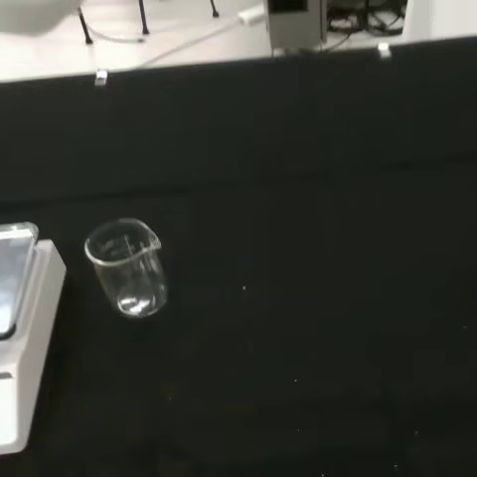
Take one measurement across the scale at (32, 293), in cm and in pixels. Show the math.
Physical size: about 20.3 cm
Opposite edges: (32, 226), (32, 418)
Size in pixels = 418 - 226 = 192 px
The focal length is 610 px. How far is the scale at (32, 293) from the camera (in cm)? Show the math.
Distance = focal length * physical size / size in pixels = 610 * 20.3 / 192 = 64.5 cm
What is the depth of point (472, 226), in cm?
77.3
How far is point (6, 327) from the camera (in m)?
0.582
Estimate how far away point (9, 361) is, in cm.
57.2
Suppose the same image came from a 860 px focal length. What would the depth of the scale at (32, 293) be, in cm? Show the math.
Distance = focal length * physical size / size in pixels = 860 * 20.3 / 192 = 90.9 cm
